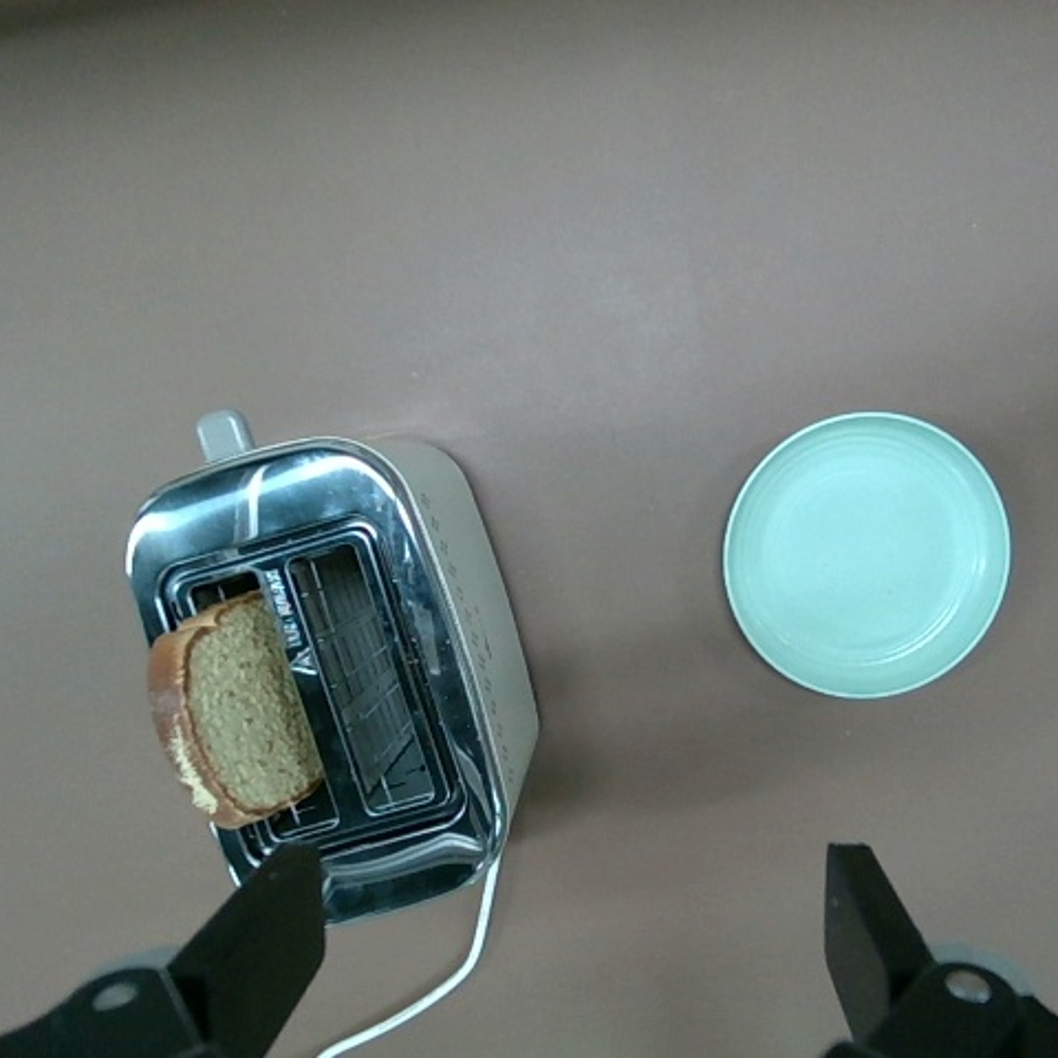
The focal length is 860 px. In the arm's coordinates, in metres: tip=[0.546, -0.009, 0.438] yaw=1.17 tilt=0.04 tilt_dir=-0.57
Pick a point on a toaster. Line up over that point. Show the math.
Toaster: at (362, 541)
Spot straight below the gripper: (621, 544)
Error right in the image: about -0.124 m
Error up in the image: about 0.030 m
Image right, in the arm's axes = (cos(yaw), sin(yaw)) = (cos(1.17), sin(1.17)) = (0.390, 0.921)
Image up, in the arm's axes = (-sin(yaw), cos(yaw)) = (-0.921, 0.390)
Move = error right * image right + error up * image up = -0.124 * (0.390, 0.921) + 0.030 * (-0.921, 0.390) = (-0.076, -0.103) m
Target = tip + move = (0.546, -0.009) + (-0.076, -0.103) = (0.470, -0.112) m
Length of the move = sqrt((-0.076)^2 + (-0.103)^2) = 0.128 m
Lined up before moving (within 0.02 m)? 0.128 >= 0.02, so no
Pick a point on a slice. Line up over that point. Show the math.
Slice: at (230, 715)
Spot straight below the gripper: (621, 544)
Error right in the image: about -0.184 m
Error up in the image: about -0.050 m
Image right, in the arm's axes = (cos(yaw), sin(yaw)) = (cos(1.17), sin(1.17)) = (0.390, 0.921)
Image up, in the arm's axes = (-sin(yaw), cos(yaw)) = (-0.921, 0.390)
Move = error right * image right + error up * image up = -0.184 * (0.390, 0.921) + (-0.050) * (-0.921, 0.390) = (-0.026, -0.189) m
Target = tip + move = (0.546, -0.009) + (-0.026, -0.189) = (0.520, -0.198) m
Length of the move = sqrt((-0.026)^2 + (-0.189)^2) = 0.191 m
Lined up before moving (within 0.02 m)? 0.191 >= 0.02, so no
